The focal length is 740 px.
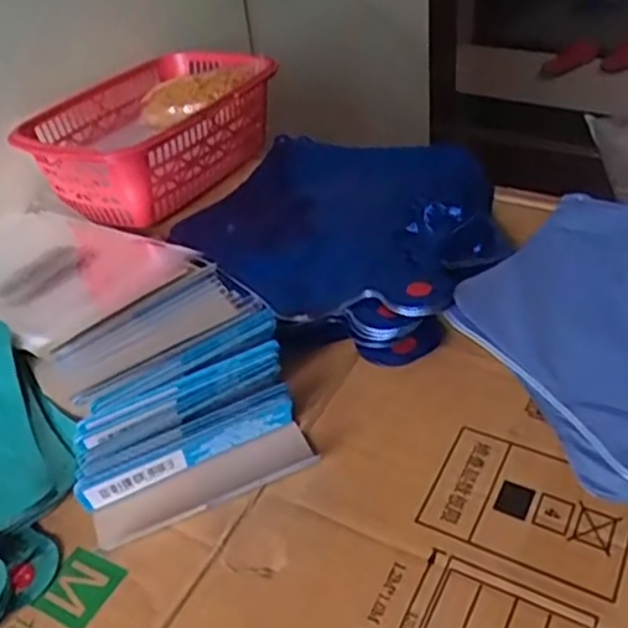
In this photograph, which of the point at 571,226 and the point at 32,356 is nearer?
the point at 32,356

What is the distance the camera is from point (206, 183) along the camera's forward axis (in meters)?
0.641

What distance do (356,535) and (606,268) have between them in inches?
10.14

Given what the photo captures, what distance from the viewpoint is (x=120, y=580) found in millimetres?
346

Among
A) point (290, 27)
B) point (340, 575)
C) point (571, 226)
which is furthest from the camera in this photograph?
point (290, 27)

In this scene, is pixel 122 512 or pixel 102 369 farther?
pixel 102 369

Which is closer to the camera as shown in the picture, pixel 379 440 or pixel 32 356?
pixel 379 440

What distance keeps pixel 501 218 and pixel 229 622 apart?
0.356 metres

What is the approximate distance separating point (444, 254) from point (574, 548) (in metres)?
0.214

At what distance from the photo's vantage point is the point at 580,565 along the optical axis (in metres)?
0.332

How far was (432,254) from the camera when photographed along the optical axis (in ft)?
1.618

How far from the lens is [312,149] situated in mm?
646

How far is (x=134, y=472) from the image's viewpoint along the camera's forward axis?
0.369m

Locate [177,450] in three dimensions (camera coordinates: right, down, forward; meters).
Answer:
(-0.068, 0.068, 0.373)

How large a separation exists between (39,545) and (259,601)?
11.7 cm

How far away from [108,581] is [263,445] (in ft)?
0.334

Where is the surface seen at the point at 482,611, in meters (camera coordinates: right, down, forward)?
(0.072, 0.127, 0.320)

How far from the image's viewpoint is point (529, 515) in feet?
1.155

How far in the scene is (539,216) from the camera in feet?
1.800

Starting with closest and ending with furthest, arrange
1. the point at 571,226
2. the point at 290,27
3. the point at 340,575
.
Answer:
1. the point at 340,575
2. the point at 571,226
3. the point at 290,27

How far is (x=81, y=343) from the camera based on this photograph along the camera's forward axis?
46.4cm

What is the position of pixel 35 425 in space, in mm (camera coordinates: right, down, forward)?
(-159, 64, 425)

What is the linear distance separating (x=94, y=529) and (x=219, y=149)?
0.353m
